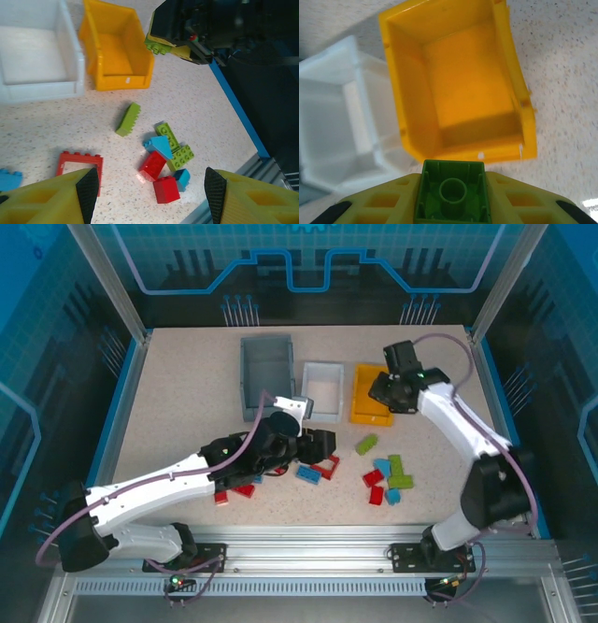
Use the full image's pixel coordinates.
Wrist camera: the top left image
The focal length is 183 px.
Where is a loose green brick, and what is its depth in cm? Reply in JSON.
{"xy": [128, 119], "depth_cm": 34.1}
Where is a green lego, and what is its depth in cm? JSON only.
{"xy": [156, 44], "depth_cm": 27.2}
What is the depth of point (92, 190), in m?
0.086
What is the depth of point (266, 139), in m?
0.599
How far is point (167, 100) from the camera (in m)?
0.455
